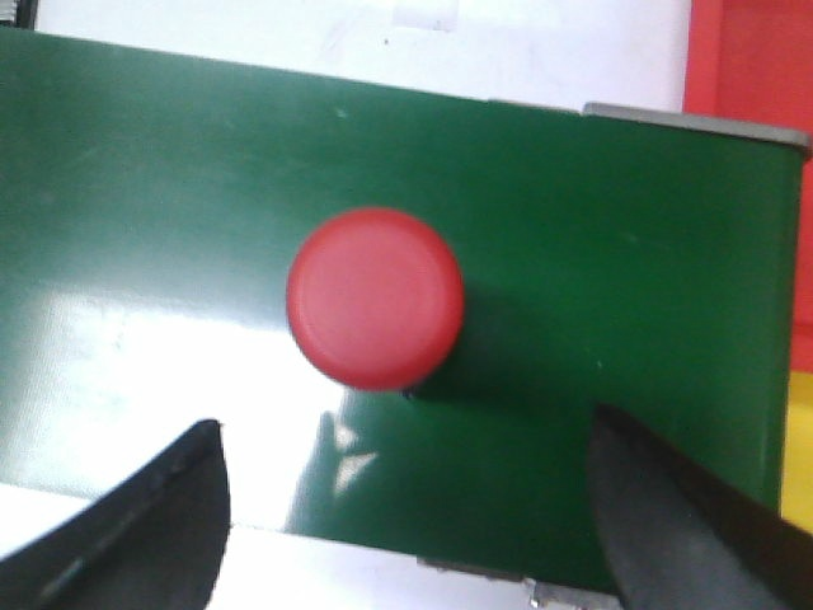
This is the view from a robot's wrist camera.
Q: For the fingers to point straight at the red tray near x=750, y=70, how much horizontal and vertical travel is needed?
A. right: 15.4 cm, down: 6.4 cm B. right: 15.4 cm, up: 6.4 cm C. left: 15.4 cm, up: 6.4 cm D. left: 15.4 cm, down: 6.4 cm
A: B. right: 15.4 cm, up: 6.4 cm
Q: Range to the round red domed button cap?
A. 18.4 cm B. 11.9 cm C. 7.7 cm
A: B. 11.9 cm
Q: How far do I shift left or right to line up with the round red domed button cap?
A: Left: 0.8 cm.
